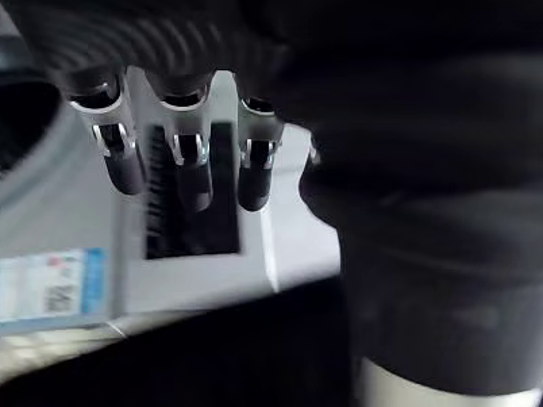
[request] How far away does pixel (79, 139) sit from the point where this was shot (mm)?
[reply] 414 mm.
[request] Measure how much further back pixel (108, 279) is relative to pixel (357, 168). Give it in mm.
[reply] 246 mm.
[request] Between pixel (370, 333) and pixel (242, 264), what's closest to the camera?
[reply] Pixel (370, 333).
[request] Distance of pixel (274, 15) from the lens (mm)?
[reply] 63 mm.
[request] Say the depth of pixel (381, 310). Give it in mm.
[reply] 66 mm.
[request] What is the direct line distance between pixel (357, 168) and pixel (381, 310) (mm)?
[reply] 24 mm.
